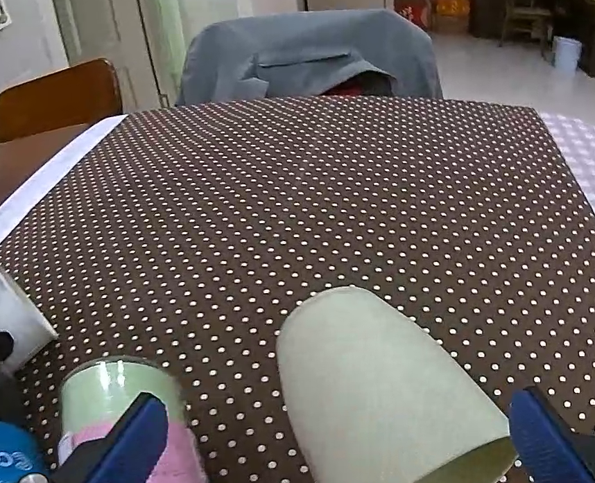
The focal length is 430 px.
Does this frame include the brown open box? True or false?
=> false
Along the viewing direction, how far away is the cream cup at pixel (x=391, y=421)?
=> 0.129 meters
